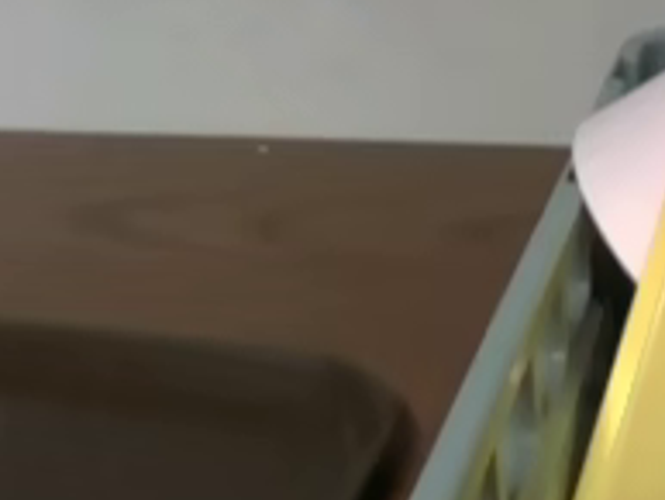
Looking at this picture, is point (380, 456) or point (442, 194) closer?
point (380, 456)

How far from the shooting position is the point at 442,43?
60.5cm

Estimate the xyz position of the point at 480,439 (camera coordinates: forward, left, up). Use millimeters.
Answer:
(242, -33, -41)

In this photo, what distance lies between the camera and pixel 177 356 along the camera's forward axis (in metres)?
0.459

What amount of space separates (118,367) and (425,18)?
25.4 centimetres

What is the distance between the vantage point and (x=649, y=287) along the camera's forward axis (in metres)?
0.159

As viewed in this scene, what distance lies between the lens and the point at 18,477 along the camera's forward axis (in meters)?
0.413

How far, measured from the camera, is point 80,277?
21.50 inches

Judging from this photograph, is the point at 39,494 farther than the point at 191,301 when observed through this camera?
No

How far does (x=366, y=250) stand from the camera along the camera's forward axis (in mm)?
536

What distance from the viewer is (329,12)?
2.027 feet

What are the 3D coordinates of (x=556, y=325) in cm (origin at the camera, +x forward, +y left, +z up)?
(31.4, -6.4, -2.1)

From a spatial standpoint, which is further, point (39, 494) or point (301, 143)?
point (301, 143)

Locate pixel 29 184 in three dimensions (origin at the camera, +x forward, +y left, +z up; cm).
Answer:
(65.3, 15.6, 3.4)

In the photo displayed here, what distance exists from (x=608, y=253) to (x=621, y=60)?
0.131 meters

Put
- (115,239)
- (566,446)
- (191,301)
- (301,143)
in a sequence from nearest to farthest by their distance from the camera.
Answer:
(566,446) → (191,301) → (115,239) → (301,143)

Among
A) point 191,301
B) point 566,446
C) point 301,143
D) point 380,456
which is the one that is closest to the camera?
point 566,446

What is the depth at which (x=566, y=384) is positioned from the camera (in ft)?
1.037

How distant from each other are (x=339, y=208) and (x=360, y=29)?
0.341 ft

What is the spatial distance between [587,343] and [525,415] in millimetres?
60

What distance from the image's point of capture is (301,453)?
0.402 m

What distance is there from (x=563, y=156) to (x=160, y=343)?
0.822 feet
